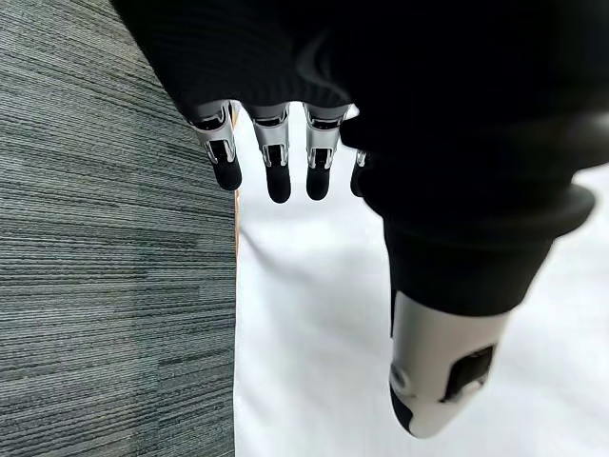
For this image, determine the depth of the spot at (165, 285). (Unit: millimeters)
Looks like 558 mm.
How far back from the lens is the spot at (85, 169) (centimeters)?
I'd estimate 49.3 cm.
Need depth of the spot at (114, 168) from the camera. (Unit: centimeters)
It's about 52.4 cm away.
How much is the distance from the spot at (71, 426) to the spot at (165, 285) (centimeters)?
I get 24.0 cm.
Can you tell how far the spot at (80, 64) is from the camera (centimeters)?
The camera is 50.8 cm from the spot at (80, 64).
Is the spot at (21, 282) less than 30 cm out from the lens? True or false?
false
